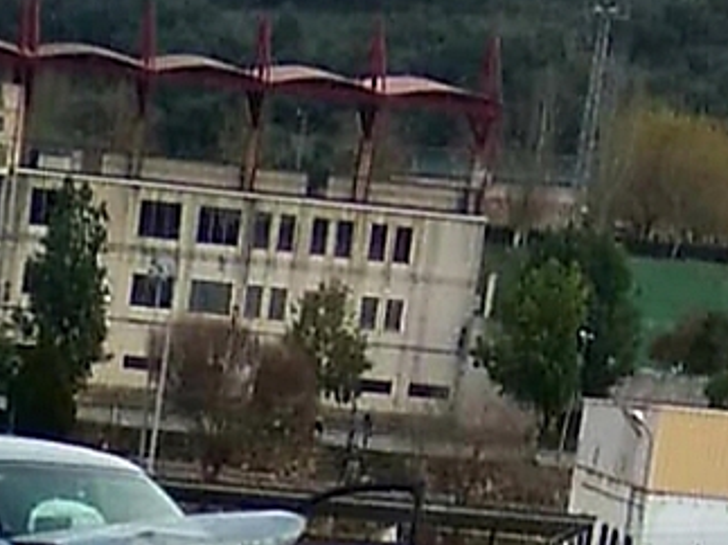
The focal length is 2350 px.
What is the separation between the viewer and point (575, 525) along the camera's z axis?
135 feet

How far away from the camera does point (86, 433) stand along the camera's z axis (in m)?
62.0

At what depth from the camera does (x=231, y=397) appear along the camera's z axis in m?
62.2

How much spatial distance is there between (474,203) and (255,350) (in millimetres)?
17868

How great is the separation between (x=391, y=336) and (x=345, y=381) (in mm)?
13666

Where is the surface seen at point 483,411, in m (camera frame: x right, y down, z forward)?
(3.60, 4.24, 72.65)

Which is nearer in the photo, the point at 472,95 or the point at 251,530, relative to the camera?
the point at 251,530

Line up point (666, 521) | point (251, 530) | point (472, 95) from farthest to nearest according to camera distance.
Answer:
point (472, 95) → point (666, 521) → point (251, 530)

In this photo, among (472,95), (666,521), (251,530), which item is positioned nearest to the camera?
(251,530)

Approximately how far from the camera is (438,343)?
8021cm

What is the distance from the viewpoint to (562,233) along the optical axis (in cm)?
7309

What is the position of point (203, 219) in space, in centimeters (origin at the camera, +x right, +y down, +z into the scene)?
(-538, -180, 7942)

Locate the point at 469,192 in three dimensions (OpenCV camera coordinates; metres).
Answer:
(3.54, -2.71, 81.34)

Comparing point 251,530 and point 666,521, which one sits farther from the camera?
point 666,521

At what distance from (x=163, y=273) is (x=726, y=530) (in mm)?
33405

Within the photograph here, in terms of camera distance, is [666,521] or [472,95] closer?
[666,521]

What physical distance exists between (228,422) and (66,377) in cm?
523

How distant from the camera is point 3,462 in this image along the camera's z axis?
13232mm

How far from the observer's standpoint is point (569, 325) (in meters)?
66.3

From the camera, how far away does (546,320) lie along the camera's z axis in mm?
66462

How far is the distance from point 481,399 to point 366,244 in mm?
7995

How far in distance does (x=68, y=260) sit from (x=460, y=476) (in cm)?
1603

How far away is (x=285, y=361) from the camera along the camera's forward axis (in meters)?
63.1
